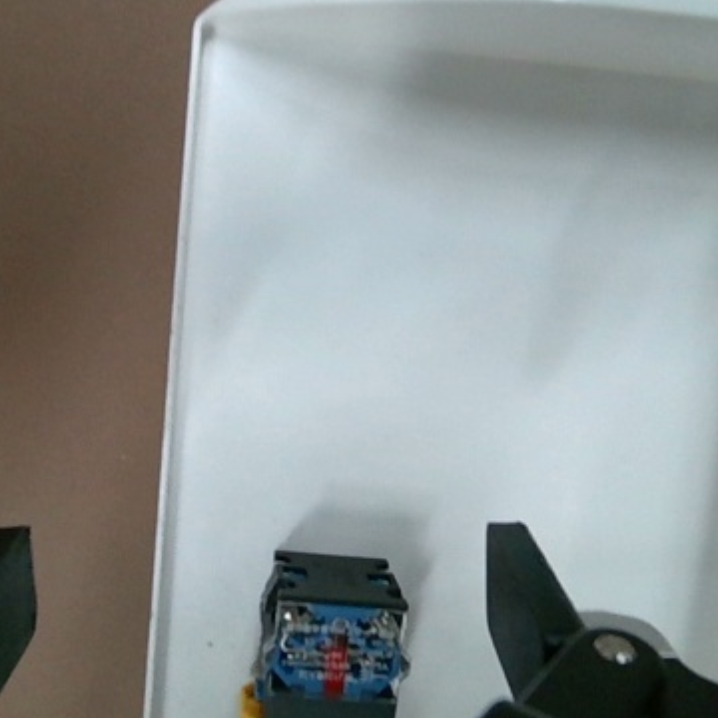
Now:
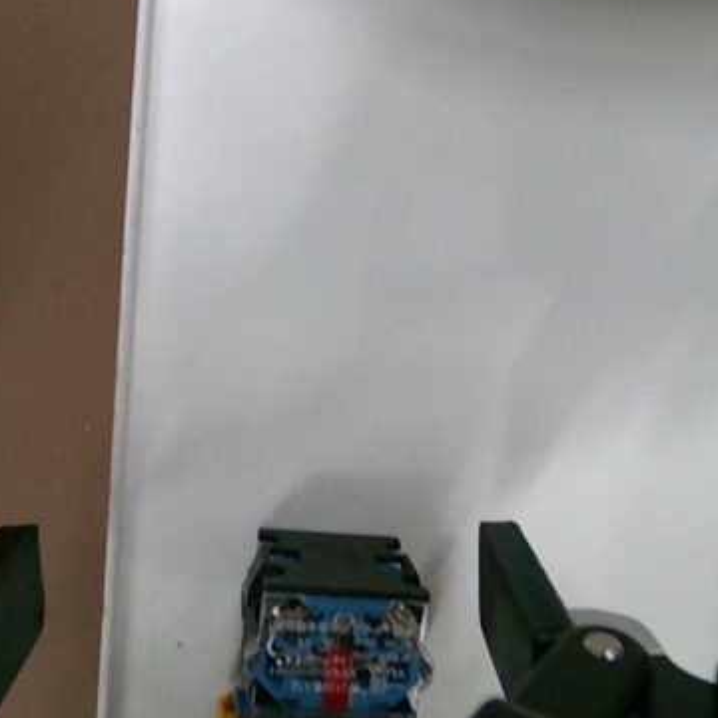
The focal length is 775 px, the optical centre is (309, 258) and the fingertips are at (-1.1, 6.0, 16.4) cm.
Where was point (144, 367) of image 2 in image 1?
[185, 423]
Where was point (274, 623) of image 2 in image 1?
[286, 625]
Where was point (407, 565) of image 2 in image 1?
[393, 582]
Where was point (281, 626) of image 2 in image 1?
[292, 628]
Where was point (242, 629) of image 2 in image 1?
[261, 630]
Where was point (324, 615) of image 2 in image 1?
[325, 620]
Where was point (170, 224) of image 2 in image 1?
[207, 310]
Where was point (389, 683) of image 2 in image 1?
[376, 674]
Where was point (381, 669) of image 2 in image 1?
[370, 663]
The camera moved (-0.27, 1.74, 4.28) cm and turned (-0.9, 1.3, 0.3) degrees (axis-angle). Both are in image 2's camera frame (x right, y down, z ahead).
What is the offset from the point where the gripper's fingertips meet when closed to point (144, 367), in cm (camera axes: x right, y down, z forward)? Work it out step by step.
Same point in image 1: (185, 423)
Lens distortion: small
Corrected for the turn = (185, 423) rotated by (0.9, -1.3, -0.3) degrees = (168, 412)
Parallax in y = 412 - 367 = 45 px
Pixels from centre = 412 - 258 = 154 px
Depth = (focal length * move down - pixels from centre * move ahead) / parallax = (775 * 1.74 - 154 * 4.28) / 45 = (1348.5 - 659.12) / 45 = 689.38 / 45 = 15.3 cm
Right of the camera = (x - centre x) * depth / focal length = (144 - 309) * 15.3 / 775 = -3.3 cm
Down from the camera = (y - centre y) * depth / focal length = (367 - 258) * 15.3 / 775 = 2.2 cm
From the fingertips = (right, down, depth) - fingertips = (-3.3, 2.2, 15.3) - (-1.1, 6.0, 16.4) = (-2.2, -3.8, -1.1) cm
Between the fingers? no
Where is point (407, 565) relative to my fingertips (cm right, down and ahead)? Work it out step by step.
Same point in image 1: (393, 582)
Lens distortion: small
Corrected for the turn = (393, 582) rotated by (0.9, -1.3, -0.3) degrees = (376, 567)
Parallax in x = 376 - 407 = -31 px
Pixels from centre = 376 - 309 = 67 px
Depth = (focal length * move right - pixels from centre * move ahead) / parallax = (775 * (-0.27) - 67 * 4.28) / (-31) = (-209.25 - 286.76) / (-31) = -496.01 / (-31) = 16.0 cm
Right of the camera = (x - centre x) * depth / focal length = (407 - 309) * 16.0 / 775 = 2.0 cm
Down from the camera = (y - centre y) * depth / focal length = (565 - 258) * 16.0 / 775 = 6.3 cm
From the fingertips = (right, down, depth) - fingertips = (2.0, 6.3, 16.0) - (-1.1, 6.0, 16.4) = (3.1, 0.3, -0.4) cm
Between the fingers? maybe
